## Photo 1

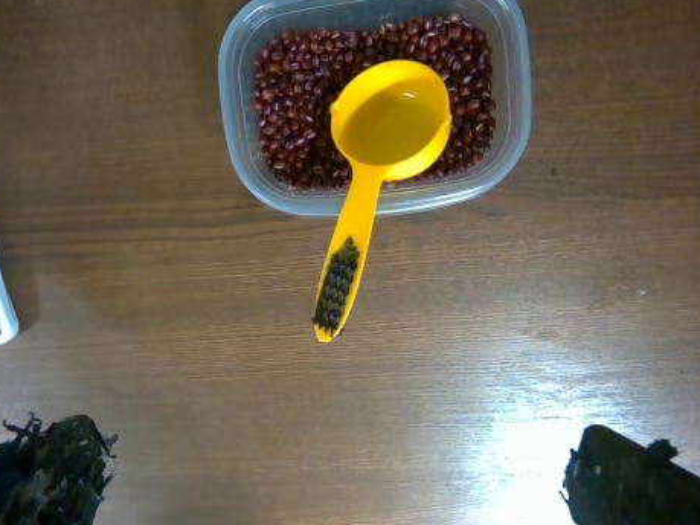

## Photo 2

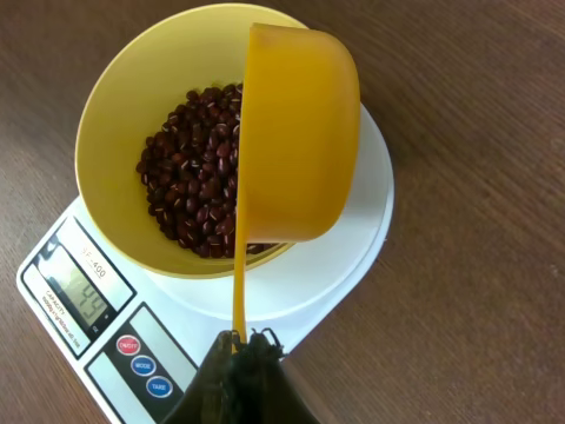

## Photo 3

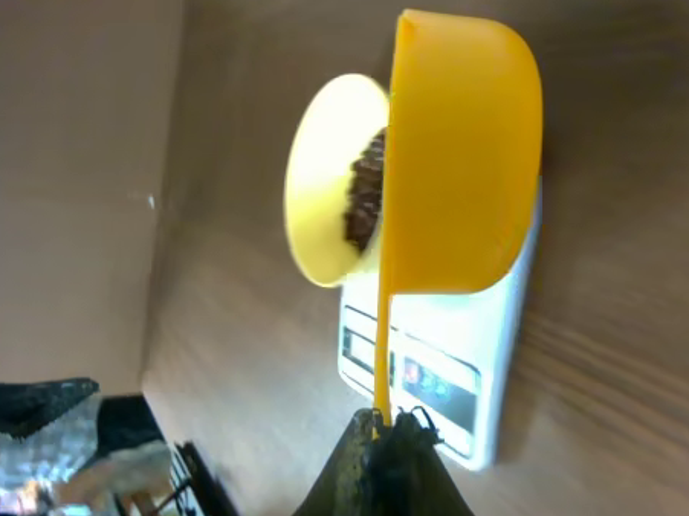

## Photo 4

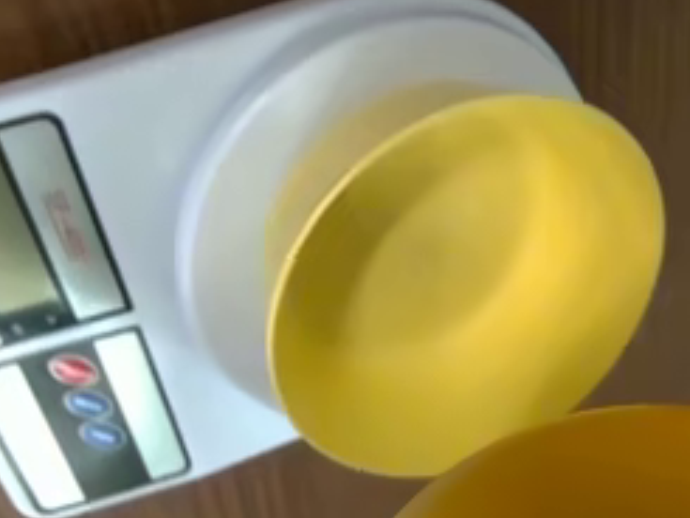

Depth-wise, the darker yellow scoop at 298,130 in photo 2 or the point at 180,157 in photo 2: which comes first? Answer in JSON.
{"value": "darker yellow scoop at 298,130 in photo 2"}

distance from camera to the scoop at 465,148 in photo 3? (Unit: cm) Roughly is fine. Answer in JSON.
{"value_cm": 10}

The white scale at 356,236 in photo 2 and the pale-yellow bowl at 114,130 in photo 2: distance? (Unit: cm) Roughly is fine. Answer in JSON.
{"value_cm": 13}

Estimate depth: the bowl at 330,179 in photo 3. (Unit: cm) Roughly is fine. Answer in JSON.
{"value_cm": 34}

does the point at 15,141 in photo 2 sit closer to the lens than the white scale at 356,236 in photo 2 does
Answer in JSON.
{"value": false}

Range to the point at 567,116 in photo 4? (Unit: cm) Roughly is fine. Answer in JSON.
{"value_cm": 23}

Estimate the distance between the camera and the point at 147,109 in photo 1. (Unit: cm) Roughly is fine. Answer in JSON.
{"value_cm": 33}

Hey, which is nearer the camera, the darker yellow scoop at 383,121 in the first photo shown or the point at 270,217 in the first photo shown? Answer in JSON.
{"value": "darker yellow scoop at 383,121 in the first photo shown"}

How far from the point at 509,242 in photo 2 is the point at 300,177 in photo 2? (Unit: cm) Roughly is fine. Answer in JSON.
{"value_cm": 16}

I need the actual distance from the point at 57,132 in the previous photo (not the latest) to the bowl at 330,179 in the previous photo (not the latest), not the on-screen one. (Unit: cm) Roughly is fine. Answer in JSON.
{"value_cm": 77}

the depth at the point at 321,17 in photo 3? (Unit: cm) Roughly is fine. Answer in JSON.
{"value_cm": 50}

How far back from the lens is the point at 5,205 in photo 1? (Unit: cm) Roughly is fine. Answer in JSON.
{"value_cm": 35}

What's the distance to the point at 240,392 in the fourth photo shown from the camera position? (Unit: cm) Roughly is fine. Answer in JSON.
{"value_cm": 31}

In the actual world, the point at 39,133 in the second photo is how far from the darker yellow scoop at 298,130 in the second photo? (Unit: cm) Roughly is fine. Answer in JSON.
{"value_cm": 25}

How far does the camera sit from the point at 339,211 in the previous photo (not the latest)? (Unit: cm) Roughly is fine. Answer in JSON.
{"value_cm": 34}

